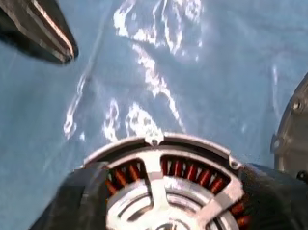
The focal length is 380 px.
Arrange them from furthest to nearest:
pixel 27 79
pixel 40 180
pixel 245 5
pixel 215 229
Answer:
pixel 245 5, pixel 27 79, pixel 40 180, pixel 215 229

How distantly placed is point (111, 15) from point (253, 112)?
11.0 centimetres

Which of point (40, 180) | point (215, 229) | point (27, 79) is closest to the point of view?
point (215, 229)

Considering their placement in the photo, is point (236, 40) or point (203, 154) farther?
point (236, 40)

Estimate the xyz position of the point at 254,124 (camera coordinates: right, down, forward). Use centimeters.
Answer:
(5.5, 0.6, 20.9)

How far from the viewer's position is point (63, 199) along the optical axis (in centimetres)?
7.7

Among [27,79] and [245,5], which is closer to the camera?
[27,79]

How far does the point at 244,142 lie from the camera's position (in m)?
0.203

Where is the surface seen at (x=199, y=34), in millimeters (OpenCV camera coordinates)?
(29, -50, 244)

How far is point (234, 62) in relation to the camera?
0.233 m

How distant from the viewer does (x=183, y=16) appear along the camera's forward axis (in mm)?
252

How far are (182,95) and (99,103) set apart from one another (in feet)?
0.152

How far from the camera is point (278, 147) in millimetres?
147

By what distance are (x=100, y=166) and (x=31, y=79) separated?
0.145 metres

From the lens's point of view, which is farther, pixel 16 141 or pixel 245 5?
pixel 245 5

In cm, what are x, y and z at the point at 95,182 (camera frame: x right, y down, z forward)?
(-1.3, 1.5, 8.4)

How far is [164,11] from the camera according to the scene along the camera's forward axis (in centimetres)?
25.5

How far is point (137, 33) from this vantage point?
0.798ft

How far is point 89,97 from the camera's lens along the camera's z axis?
0.216 m

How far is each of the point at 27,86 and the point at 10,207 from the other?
74 millimetres

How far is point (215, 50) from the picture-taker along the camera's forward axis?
238mm

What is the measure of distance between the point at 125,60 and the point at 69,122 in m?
0.053
